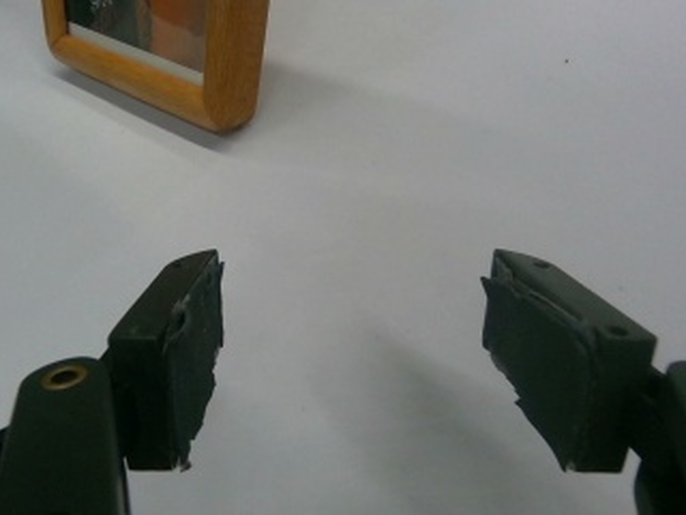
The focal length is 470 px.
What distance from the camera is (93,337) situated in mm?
141

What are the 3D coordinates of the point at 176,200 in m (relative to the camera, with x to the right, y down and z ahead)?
(-0.063, -0.021, 0.172)

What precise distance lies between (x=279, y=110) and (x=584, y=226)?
127 mm

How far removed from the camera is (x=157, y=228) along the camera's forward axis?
0.541 feet

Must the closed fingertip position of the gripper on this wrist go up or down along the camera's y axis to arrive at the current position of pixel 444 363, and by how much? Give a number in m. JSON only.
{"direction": "down", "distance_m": 0.023}

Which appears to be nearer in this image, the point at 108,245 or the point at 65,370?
the point at 65,370

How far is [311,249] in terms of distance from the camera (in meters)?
0.157

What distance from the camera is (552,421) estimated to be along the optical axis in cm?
7.8

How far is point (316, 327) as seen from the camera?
0.459 ft

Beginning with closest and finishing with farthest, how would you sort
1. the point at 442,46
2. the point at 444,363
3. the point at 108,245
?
the point at 444,363
the point at 108,245
the point at 442,46

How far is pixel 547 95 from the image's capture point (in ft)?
0.651

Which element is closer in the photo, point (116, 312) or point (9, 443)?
point (9, 443)

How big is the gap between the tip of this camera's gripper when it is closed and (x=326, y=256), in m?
0.043

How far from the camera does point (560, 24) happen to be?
0.229 metres

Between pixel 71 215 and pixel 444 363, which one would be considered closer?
pixel 444 363

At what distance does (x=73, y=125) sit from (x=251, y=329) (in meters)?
0.140

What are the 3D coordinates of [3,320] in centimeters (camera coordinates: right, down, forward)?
(-11.2, 2.1, 14.5)

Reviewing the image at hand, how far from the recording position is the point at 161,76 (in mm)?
189

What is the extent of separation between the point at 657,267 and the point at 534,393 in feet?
0.304

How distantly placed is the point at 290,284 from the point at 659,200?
0.127 meters

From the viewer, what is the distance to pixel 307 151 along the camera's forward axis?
0.185 meters

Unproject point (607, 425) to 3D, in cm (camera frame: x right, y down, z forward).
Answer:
(3.8, 2.5, 7.0)

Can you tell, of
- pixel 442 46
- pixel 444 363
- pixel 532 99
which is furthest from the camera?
pixel 442 46

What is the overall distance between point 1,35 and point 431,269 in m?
0.281

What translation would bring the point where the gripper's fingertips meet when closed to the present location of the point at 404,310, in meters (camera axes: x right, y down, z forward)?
(0.016, 0.009, 0.029)

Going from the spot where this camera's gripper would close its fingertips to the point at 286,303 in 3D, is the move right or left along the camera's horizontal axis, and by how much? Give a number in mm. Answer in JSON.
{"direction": "left", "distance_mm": 20}
